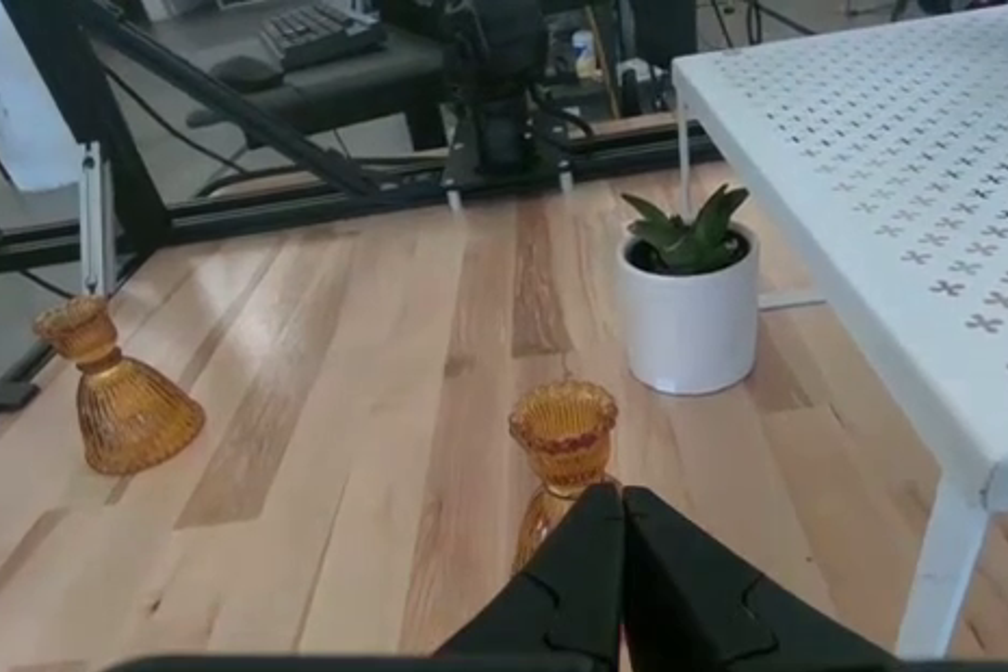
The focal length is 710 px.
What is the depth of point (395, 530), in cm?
33.9
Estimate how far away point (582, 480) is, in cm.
25.1
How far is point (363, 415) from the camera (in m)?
0.417
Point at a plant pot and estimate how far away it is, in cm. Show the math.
Pixel: (690, 315)
Edge pixels: (621, 308), (757, 308)
Span in pixels = 757 − 621 = 136 px
Physical span ≈ 7.2 cm
Depth = focal length × physical span ÷ span in pixels = 710 × 7.2 ÷ 136 = 37.6 cm
